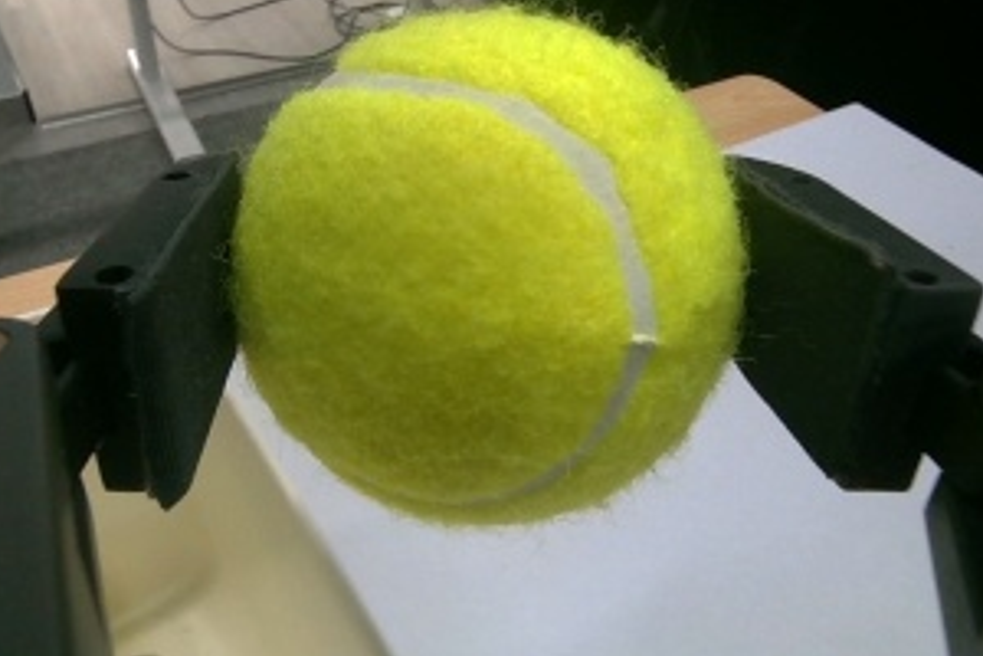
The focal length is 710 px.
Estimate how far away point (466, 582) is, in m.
0.28
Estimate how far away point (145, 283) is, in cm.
7.5
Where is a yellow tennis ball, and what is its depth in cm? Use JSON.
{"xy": [493, 267], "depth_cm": 7.8}
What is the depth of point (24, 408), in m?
0.06
